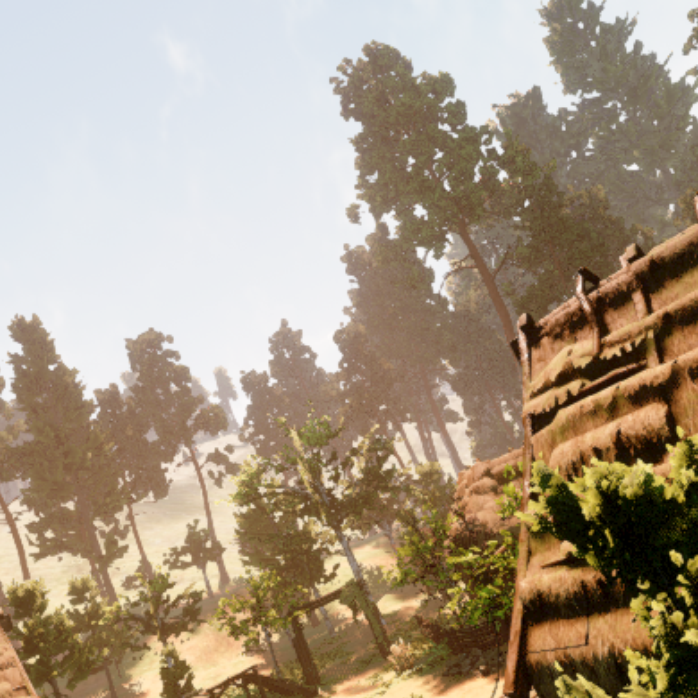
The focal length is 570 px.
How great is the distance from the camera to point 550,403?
29.7ft

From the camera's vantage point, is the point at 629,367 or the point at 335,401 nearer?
the point at 629,367

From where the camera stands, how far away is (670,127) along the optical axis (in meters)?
86.5

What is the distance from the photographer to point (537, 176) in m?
60.6

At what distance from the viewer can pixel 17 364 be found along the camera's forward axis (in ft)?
188

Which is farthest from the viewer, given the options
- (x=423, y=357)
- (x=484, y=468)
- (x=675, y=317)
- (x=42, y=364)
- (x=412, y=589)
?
(x=423, y=357)

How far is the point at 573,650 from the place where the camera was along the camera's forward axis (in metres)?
6.31

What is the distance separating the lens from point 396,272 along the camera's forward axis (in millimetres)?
77097

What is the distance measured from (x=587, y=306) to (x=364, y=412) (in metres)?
53.1

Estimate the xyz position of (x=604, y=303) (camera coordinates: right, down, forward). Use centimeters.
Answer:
(411, -69, 979)

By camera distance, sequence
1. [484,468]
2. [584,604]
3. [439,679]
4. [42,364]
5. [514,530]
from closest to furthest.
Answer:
[584,604] < [439,679] < [514,530] < [484,468] < [42,364]

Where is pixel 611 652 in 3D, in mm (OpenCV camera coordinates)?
(2774, 3239, 5990)

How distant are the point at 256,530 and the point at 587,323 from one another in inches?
1561

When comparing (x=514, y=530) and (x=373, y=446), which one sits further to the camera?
(x=373, y=446)

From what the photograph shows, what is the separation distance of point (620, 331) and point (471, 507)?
1619 centimetres

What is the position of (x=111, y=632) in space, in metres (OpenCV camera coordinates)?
(-16.74, 20.01, 37.37)

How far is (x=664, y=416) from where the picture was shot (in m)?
7.32

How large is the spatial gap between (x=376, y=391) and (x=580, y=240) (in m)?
25.1

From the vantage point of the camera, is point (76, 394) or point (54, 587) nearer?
point (76, 394)

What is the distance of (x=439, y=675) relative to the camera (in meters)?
19.5

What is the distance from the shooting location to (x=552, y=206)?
61.1m

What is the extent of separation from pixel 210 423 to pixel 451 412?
34.9 meters

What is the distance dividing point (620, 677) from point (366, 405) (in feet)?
183
